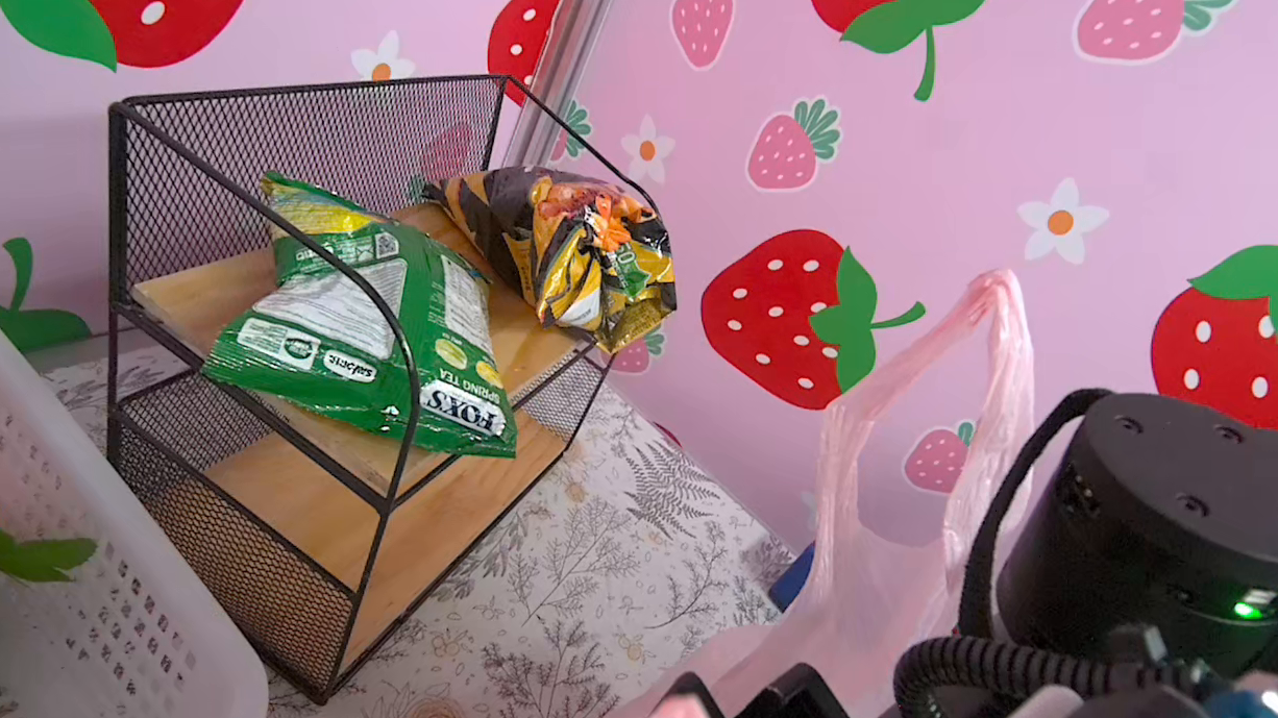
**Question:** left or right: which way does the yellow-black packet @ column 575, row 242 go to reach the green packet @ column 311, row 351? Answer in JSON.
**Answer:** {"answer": "left"}

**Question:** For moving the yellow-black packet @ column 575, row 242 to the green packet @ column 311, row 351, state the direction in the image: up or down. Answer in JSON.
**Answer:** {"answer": "down"}

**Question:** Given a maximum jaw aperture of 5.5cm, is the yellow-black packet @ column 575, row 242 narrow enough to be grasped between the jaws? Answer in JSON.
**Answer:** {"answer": false}

